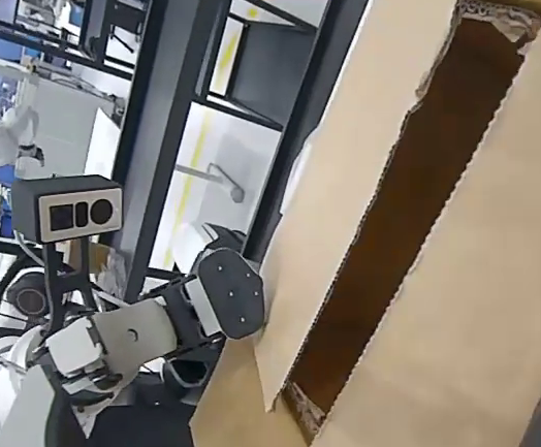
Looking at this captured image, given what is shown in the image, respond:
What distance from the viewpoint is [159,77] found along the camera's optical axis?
2.898 ft

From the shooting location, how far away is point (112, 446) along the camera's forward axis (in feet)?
2.674

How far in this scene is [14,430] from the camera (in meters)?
0.093

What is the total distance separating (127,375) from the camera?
0.316 m

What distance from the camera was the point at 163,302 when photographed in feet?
1.107

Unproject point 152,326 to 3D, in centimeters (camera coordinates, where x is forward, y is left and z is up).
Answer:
(32.9, 7.9, -7.0)

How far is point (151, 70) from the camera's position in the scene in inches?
37.82

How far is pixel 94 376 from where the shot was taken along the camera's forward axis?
30.5 cm

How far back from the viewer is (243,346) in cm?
37.9

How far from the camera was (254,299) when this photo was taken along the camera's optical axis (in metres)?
0.319

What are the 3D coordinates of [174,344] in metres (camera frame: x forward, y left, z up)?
(0.339, 0.067, -0.085)
